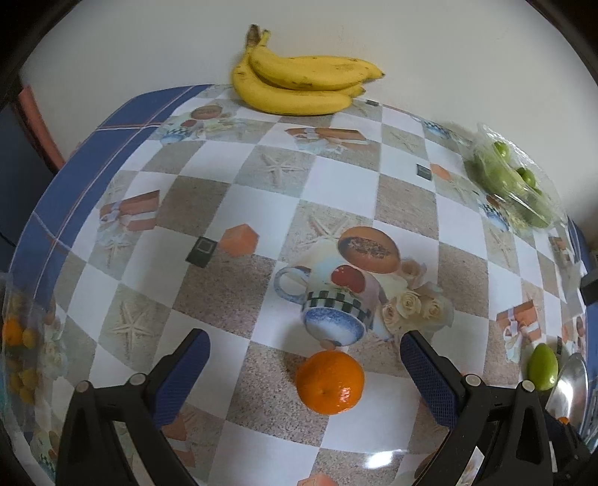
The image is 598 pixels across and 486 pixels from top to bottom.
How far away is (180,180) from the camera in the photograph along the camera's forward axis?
0.200 metres

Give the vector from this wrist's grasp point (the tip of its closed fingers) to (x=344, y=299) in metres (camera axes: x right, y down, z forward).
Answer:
(0.030, -0.009, 0.030)

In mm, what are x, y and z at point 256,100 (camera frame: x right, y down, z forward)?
(-60, -211, 240)

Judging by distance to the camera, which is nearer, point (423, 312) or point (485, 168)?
point (423, 312)

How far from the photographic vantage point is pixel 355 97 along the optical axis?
0.957ft

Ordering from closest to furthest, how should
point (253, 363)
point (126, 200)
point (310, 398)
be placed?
point (310, 398), point (253, 363), point (126, 200)

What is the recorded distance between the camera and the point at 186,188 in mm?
196

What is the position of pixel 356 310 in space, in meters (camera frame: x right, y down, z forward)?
(0.038, 0.033, 0.158)

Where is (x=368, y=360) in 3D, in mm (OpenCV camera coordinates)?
(45, 67, 144)

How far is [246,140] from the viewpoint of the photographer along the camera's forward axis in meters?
0.227

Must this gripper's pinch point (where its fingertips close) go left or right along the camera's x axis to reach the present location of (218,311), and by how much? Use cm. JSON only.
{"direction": "left", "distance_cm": 6.0}

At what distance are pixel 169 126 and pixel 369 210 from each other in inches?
11.74

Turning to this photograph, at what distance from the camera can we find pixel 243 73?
0.223 meters

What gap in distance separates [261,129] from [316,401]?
275 mm

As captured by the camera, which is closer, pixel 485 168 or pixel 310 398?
pixel 310 398

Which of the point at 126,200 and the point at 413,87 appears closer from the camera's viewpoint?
the point at 126,200

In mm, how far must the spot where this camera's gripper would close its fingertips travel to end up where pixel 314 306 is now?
29

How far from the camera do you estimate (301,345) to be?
5.80 inches

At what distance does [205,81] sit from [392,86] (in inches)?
13.44

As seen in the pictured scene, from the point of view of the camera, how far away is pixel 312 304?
0.520 feet

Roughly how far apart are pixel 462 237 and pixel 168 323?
0.272 meters

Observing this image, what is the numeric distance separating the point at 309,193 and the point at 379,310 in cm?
11.5

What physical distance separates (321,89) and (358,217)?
0.616 ft

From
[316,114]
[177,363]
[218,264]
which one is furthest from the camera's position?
[316,114]

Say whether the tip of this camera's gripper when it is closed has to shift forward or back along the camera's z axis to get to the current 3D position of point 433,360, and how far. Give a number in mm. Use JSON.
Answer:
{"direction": "back", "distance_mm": 53}

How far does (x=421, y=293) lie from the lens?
0.541 ft

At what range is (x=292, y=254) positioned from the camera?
0.173 m
